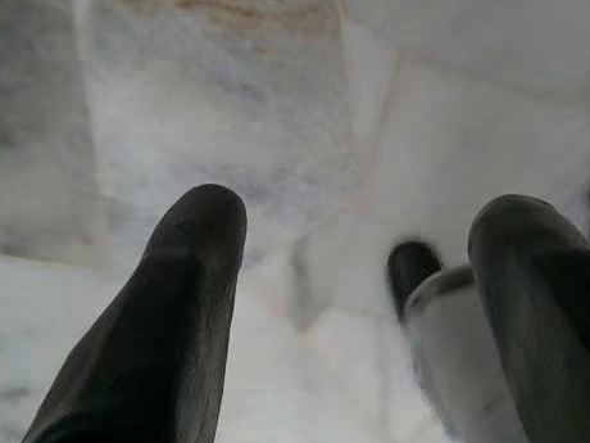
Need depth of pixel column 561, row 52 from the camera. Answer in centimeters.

58.8 centimeters

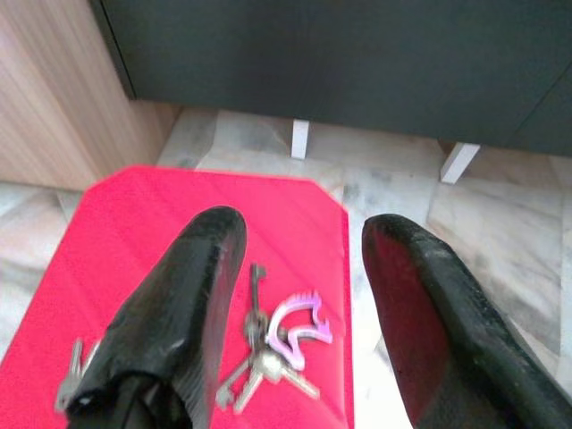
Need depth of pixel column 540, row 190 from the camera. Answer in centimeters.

94.8 centimeters

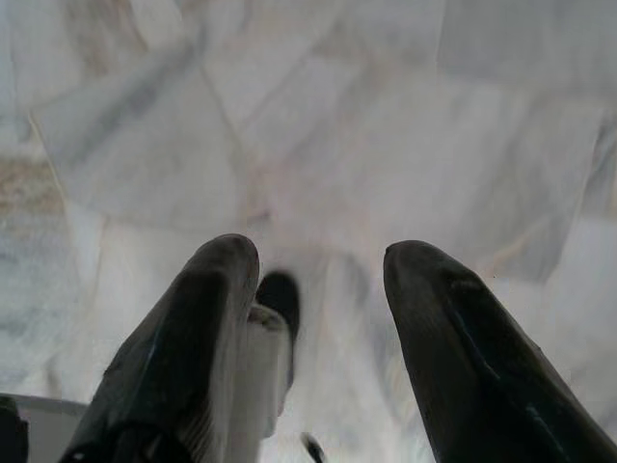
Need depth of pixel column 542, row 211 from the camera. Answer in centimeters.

64.8 centimeters

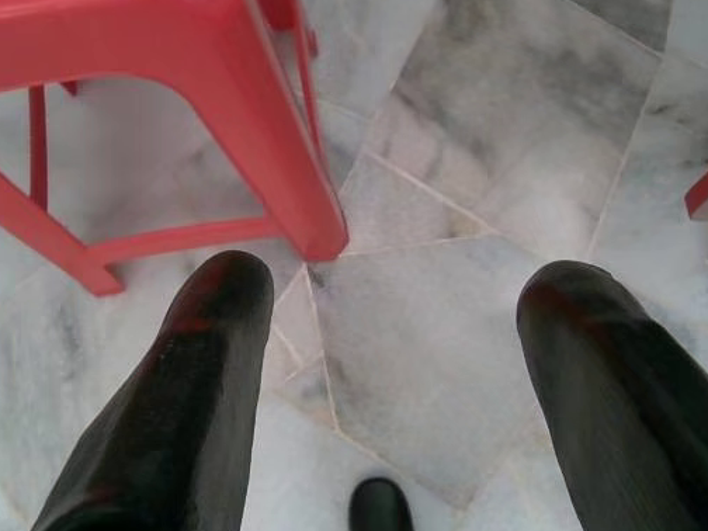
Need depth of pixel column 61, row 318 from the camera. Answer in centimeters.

71.5 centimeters

